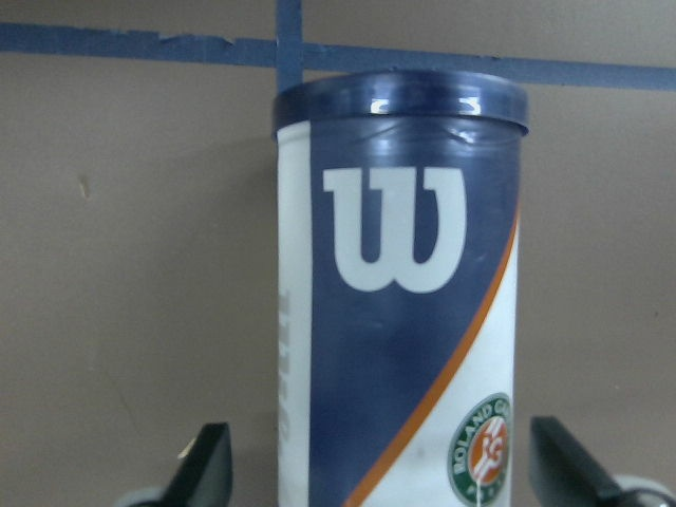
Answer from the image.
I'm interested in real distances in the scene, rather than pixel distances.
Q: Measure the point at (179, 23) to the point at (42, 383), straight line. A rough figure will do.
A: about 14 centimetres
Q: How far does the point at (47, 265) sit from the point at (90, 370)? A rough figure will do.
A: about 4 centimetres
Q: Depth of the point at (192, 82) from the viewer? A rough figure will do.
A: about 17 centimetres
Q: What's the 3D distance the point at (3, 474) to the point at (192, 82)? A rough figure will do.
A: about 15 centimetres
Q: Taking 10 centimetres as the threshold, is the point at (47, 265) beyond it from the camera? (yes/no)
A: yes
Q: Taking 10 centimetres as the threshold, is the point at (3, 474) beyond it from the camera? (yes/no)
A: yes
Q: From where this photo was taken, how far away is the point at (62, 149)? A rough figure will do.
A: about 17 centimetres
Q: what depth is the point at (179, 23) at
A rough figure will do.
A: about 17 centimetres
